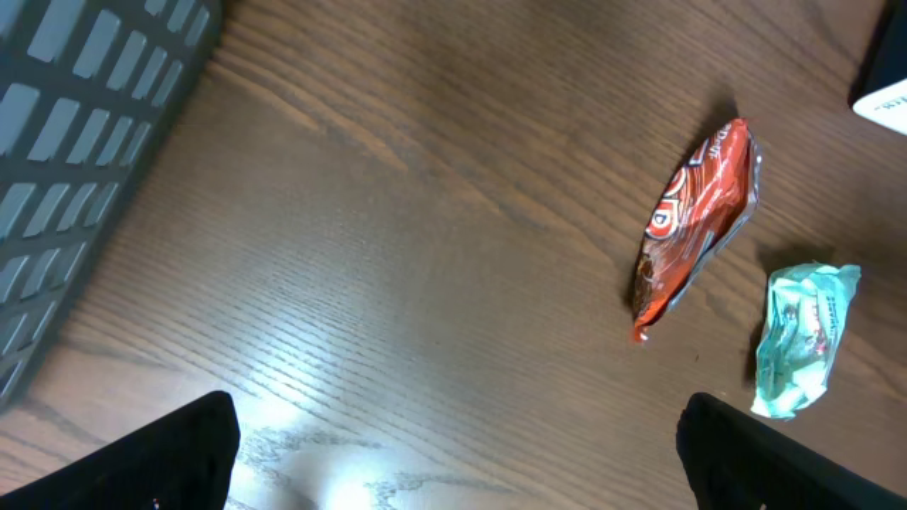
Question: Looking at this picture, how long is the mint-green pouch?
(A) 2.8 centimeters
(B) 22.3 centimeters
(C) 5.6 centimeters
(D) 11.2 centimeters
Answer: D

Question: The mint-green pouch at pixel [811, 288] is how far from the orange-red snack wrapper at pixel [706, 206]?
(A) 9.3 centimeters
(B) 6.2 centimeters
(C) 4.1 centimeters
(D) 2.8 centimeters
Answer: A

